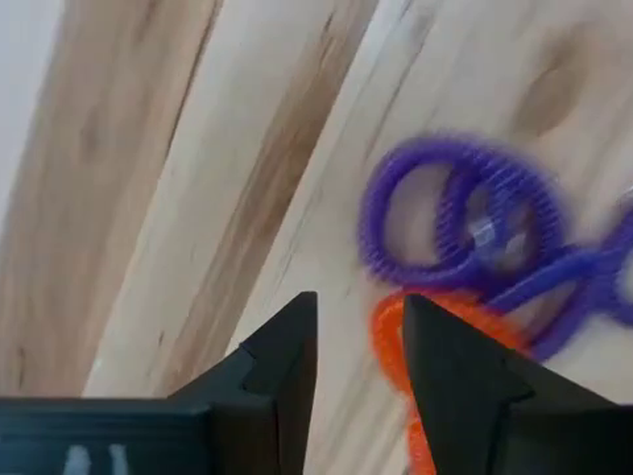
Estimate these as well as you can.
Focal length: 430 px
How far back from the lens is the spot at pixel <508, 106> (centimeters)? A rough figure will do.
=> 14cm
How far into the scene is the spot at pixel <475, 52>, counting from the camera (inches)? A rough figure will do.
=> 6in
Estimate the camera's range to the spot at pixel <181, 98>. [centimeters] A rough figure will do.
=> 14cm
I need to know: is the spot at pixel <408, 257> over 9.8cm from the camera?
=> yes
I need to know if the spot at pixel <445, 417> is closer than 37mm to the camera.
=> no
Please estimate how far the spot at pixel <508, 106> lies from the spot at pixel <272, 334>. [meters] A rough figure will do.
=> 0.12m
